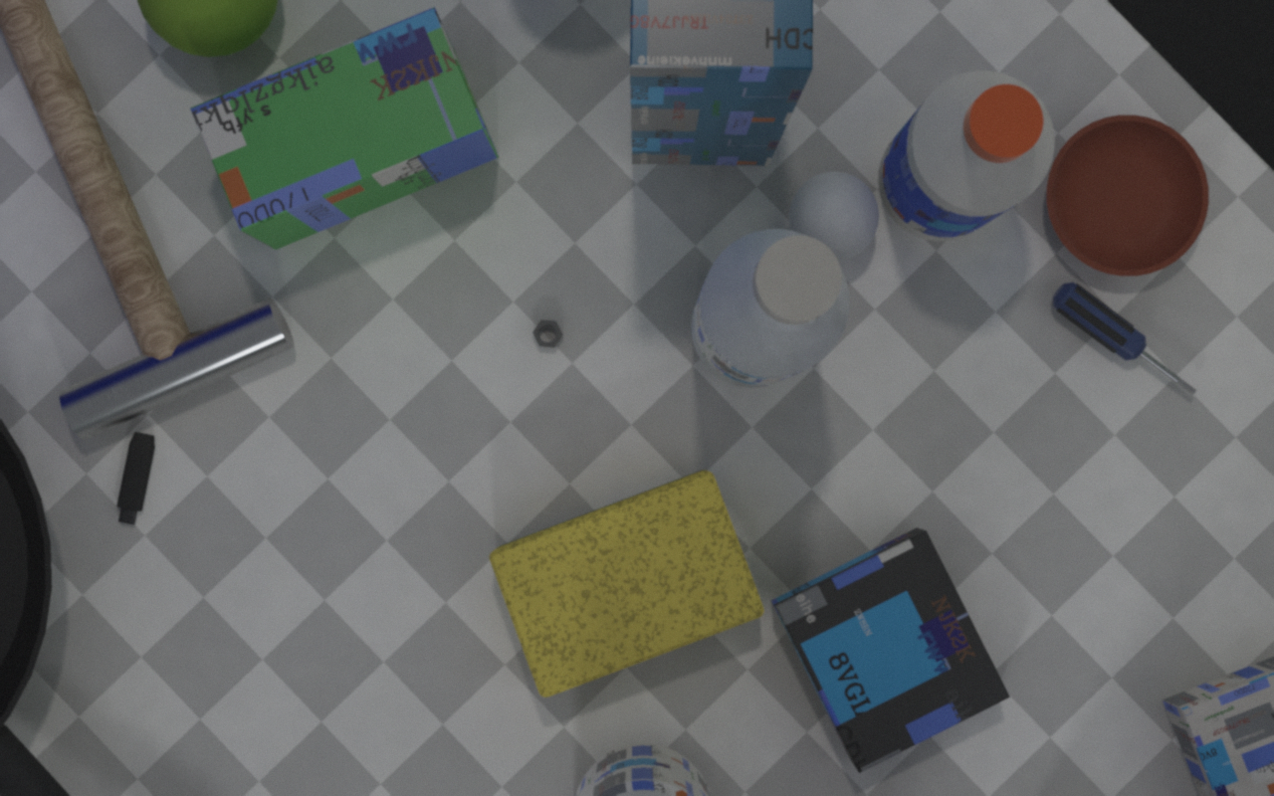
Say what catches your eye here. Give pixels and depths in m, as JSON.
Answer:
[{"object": "hammer", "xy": [125, 253], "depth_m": 0.762}]

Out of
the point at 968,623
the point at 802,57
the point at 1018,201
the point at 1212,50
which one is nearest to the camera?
the point at 802,57

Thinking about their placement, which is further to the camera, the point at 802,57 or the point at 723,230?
the point at 723,230

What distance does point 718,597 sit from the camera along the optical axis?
74.5 centimetres

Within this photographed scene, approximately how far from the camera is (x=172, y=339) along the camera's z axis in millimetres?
763

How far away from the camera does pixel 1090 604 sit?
0.782 meters

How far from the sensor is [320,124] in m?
0.718

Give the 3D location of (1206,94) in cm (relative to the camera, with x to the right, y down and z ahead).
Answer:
(60.8, -32.4, 169.9)

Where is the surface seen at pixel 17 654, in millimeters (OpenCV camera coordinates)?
(-296, 123, 762)

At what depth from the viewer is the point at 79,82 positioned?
776mm

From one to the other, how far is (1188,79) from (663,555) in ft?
3.902

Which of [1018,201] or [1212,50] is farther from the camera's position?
[1212,50]

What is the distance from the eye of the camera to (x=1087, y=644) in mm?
782

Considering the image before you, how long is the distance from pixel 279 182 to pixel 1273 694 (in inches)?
20.48

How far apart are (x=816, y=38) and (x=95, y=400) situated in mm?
392

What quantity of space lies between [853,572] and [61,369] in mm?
400

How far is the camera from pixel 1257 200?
2.585ft

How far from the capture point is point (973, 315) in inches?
30.96
